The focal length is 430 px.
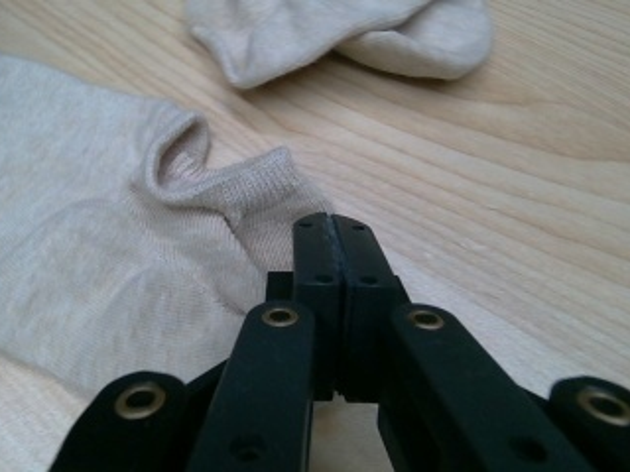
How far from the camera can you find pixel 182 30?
0.514ft

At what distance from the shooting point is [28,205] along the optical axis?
0.10 m

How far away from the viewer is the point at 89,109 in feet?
0.40

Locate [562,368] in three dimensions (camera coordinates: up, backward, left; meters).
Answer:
(-0.032, -0.106, -0.059)

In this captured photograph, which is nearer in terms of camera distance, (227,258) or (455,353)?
(455,353)

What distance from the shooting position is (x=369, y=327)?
7.5 centimetres

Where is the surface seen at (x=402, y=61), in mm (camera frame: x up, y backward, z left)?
(56, -139, -28)

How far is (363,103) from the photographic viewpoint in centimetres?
14.3

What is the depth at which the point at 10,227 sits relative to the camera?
0.311ft

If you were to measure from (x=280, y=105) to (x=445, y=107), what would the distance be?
0.06 meters

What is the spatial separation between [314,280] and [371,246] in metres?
0.02

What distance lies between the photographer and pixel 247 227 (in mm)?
100

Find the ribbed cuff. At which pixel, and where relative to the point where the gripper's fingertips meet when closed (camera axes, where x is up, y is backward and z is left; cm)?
(270, 172), offset (2.2, 1.2, 1.3)

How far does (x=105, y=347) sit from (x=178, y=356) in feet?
0.05

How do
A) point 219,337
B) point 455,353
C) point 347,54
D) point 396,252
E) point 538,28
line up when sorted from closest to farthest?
1. point 455,353
2. point 219,337
3. point 396,252
4. point 347,54
5. point 538,28

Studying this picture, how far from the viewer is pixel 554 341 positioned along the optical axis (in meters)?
0.11

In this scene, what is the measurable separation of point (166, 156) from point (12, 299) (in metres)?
0.05

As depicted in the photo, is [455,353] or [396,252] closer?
[455,353]
